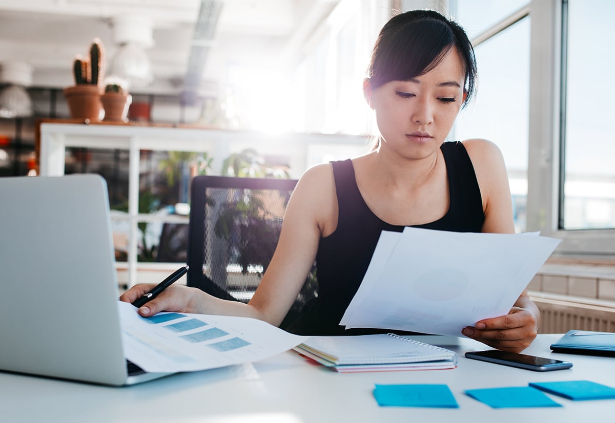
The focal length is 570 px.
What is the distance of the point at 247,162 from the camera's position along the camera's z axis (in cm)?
262

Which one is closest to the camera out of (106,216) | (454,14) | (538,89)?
(106,216)

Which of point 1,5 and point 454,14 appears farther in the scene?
point 1,5

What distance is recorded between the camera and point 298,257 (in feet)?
3.71

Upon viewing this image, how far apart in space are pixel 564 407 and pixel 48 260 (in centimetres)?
50

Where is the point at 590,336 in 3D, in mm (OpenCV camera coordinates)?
(425, 188, 853)

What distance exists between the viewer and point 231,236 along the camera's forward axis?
52.1 inches

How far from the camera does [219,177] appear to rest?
133 cm

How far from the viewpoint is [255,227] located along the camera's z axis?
134 cm

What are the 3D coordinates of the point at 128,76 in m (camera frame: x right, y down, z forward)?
(-2.02, -1.53, 6.41)

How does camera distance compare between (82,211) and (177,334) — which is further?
(177,334)

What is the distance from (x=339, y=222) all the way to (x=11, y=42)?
804cm

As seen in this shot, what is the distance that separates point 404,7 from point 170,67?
6.33m

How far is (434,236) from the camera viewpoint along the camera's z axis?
2.21 feet

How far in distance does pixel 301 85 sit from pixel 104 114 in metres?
4.56

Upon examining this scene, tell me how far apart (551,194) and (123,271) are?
2.10m

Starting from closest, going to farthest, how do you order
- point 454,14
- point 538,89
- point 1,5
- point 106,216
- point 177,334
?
point 106,216
point 177,334
point 538,89
point 454,14
point 1,5

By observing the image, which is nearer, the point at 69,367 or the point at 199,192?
the point at 69,367

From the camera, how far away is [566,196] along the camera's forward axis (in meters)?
2.16

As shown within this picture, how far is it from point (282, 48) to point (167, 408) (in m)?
7.60

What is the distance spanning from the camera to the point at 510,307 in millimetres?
803

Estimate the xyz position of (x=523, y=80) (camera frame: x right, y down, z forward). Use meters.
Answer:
(0.91, -0.55, 2.38)

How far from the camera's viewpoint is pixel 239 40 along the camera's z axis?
765cm
